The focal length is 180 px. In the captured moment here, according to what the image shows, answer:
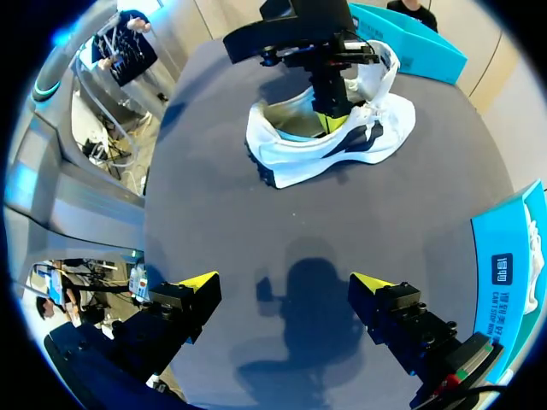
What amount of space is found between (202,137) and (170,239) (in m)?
0.21

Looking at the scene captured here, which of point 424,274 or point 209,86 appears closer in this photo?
point 424,274

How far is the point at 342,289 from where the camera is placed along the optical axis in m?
0.22

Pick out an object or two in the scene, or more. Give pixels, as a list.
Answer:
- shoe (342, 149)

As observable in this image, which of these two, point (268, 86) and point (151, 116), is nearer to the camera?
point (268, 86)

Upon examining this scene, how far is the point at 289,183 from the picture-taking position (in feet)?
0.85

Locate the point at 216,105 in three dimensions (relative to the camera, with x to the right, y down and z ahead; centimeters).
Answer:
(-15.7, -24.0, 34.1)

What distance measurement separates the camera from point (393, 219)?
23.1 cm

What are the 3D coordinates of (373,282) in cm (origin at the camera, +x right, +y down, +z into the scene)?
(5.3, 4.4, 9.3)

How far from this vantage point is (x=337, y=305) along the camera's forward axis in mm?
214

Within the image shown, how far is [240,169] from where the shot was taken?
0.935 ft

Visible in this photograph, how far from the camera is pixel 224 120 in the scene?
32.2 cm

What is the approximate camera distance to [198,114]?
0.34m

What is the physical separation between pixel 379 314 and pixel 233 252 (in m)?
0.22

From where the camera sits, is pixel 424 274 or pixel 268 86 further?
pixel 268 86

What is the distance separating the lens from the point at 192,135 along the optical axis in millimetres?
326

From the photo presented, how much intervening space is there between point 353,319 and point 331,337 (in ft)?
0.14

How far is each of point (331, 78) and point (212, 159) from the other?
245mm
